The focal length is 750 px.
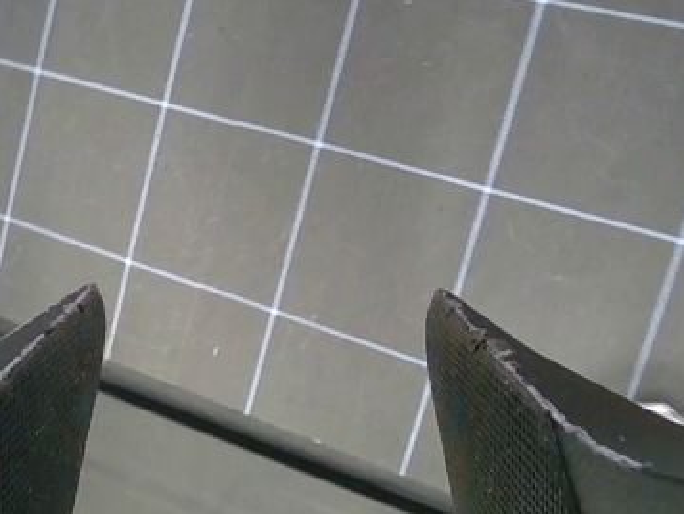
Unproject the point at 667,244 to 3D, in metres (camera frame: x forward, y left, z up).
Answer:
(0.415, -0.173, 0.007)

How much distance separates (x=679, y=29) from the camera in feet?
1.321

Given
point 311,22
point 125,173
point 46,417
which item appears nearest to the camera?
point 46,417

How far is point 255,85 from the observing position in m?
0.465

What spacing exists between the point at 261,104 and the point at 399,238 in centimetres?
12.0

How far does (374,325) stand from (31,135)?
0.903 ft

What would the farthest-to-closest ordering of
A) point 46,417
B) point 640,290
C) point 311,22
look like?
1. point 311,22
2. point 640,290
3. point 46,417

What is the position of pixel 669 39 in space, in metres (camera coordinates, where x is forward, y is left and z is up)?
(0.404, -0.173, 0.115)

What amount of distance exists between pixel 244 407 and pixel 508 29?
28.3 centimetres

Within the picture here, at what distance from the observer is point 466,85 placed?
43.3 centimetres

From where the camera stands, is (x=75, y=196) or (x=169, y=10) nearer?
(x=169, y=10)

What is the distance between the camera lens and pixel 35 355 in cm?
10.4

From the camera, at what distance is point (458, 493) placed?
0.126 meters

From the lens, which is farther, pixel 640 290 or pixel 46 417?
pixel 640 290

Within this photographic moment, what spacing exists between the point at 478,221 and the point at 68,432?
0.346 metres

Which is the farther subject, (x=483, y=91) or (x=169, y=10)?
(x=169, y=10)

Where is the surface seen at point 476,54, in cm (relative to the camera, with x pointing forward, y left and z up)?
(43.0, -7.6, 11.6)

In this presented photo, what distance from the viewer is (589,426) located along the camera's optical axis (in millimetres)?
86

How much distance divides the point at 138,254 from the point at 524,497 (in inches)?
17.11

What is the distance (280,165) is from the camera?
46.7 cm

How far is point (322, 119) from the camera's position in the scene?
45.7 centimetres

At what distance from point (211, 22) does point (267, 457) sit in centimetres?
28.1

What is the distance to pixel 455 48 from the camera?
432mm
